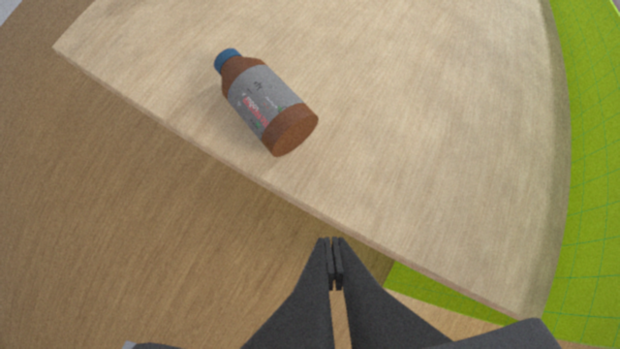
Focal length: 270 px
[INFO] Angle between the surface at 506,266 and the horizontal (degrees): 0 deg
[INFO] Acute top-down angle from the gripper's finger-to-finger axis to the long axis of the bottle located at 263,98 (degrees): 51 deg
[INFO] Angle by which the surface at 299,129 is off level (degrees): 90 deg
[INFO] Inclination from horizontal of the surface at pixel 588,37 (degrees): 90 deg
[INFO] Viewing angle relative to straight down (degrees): 17 deg
